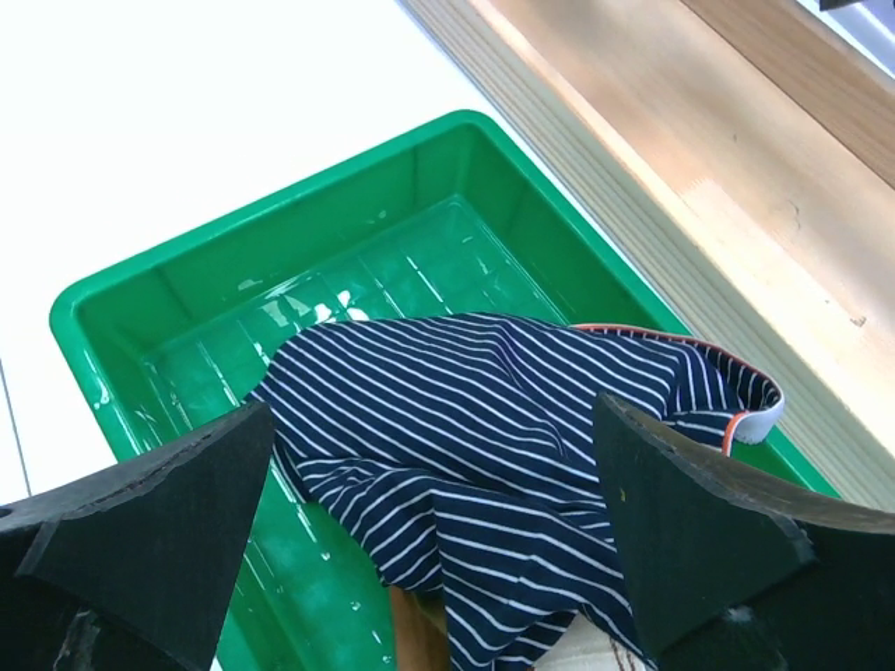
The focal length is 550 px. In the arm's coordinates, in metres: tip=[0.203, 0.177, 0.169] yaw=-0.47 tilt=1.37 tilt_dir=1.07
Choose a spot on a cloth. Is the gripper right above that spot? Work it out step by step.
Cloth: pixel (439, 432)
Going straight down, the gripper lands at: (419, 461)
Gap right in the picture: about 0.010 m
Gap up in the picture: about 0.018 m
Picture right, in the arm's axes = (cos(yaw), sin(yaw)) = (cos(-0.47), sin(-0.47)) = (0.892, -0.453)
Picture up, in the arm's axes = (-sin(yaw), cos(yaw)) = (0.453, 0.892)
Move = gap right * picture right + gap up * picture up = 0.010 * (0.892, -0.453) + 0.018 * (0.453, 0.892) = (0.017, 0.012) m
Goal = tip + move = (0.203, 0.177) + (0.017, 0.012) = (0.220, 0.189) m
Length of the move = sqrt(0.017^2 + 0.012^2) = 0.021 m
Lined up (within 0.02 m)? 0.021 >= 0.02, so no
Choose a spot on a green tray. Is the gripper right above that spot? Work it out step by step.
Green tray: pixel (439, 222)
Going straight down, the gripper lands at: (419, 461)
Gap right in the picture: about 0.016 m
Gap up in the picture: about 0.179 m
Picture right, in the arm's axes = (cos(yaw), sin(yaw)) = (cos(-0.47), sin(-0.47)) = (0.892, -0.453)
Picture up, in the arm's axes = (-sin(yaw), cos(yaw)) = (0.453, 0.892)
Move = gap right * picture right + gap up * picture up = 0.016 * (0.892, -0.453) + 0.179 * (0.453, 0.892) = (0.095, 0.152) m
Goal = tip + move = (0.203, 0.177) + (0.095, 0.152) = (0.298, 0.329) m
Length of the move = sqrt(0.095^2 + 0.152^2) = 0.179 m
Lined up (within 0.02 m)? 0.179 >= 0.02, so no
